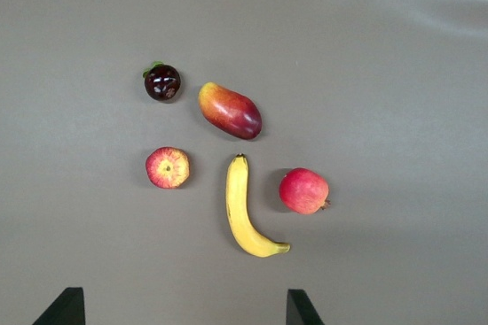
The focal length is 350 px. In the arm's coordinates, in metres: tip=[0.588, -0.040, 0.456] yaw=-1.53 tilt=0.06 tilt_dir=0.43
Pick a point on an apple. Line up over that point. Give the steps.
Apple: at (167, 165)
Spot straight below the gripper: (208, 203)
Offset right in the image ≈ -0.063 m
Offset up in the image ≈ 0.072 m
Image right, in the arm's axes = (cos(yaw), sin(yaw)) = (cos(-1.53), sin(-1.53)) = (0.041, -0.999)
Image up, in the arm's axes = (-sin(yaw), cos(yaw)) = (0.999, 0.041)
Move = offset right × image right + offset up × image up = -0.063 × (0.041, -0.999) + 0.072 × (0.999, 0.041) = (0.069, 0.066) m
New position = tip + move = (0.588, -0.040) + (0.069, 0.066) = (0.657, 0.026) m
Length of the move = √(0.069² + 0.066²) = 0.095 m
Lined up to begin with (within 0.02 m)? 0.095 ≥ 0.02, so no
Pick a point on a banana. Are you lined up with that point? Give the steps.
Banana: at (252, 242)
Spot straight below the gripper: (208, 203)
Offset right in the image ≈ 0.075 m
Offset up in the image ≈ -0.064 m
Image right, in the arm's axes = (cos(yaw), sin(yaw)) = (cos(-1.53), sin(-1.53)) = (0.041, -0.999)
Image up, in the arm's axes = (-sin(yaw), cos(yaw)) = (0.999, 0.041)
Move = offset right × image right + offset up × image up = 0.075 × (0.041, -0.999) + (-0.064) × (0.999, 0.041) = (-0.061, -0.078) m
New position = tip + move = (0.588, -0.040) + (-0.061, -0.078) = (0.527, -0.118) m
Length of the move = √((-0.061)² + (-0.078)²) = 0.099 m
Lined up (within 0.02 m)? 0.099 ≥ 0.02, so no
